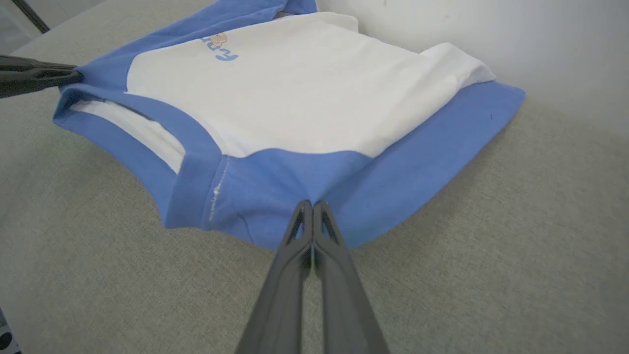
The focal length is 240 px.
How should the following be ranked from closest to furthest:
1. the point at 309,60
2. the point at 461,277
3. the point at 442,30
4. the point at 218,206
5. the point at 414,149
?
the point at 218,206 → the point at 461,277 → the point at 414,149 → the point at 309,60 → the point at 442,30

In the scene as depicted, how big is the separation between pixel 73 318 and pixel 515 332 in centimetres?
29.4

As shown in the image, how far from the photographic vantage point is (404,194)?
0.558ft

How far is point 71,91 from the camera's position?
0.200 metres

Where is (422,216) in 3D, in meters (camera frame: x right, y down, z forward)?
(0.084, 0.031, 0.186)

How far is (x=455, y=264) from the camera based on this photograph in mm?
167

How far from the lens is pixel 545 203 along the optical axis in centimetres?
19.7

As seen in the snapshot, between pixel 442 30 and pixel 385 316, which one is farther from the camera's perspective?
pixel 442 30

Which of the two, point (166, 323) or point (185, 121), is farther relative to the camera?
point (185, 121)

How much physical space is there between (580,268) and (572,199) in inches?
2.51

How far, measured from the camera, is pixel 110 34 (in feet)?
1.160

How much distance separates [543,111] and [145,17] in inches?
23.05

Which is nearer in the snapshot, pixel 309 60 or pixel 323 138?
pixel 323 138

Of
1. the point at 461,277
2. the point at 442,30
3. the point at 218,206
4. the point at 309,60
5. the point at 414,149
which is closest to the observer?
the point at 218,206

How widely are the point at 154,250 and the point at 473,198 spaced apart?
0.826 feet

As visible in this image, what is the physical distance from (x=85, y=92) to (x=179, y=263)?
16.9 centimetres

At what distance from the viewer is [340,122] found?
0.641 feet

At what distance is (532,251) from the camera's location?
17.3cm

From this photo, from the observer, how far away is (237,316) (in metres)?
0.154

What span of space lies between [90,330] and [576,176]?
0.413 metres

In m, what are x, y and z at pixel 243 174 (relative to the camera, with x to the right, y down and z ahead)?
(-0.043, -0.001, 0.150)

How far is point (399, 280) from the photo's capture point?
163 millimetres

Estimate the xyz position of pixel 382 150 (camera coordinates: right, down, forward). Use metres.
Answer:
(0.053, -0.020, 0.186)
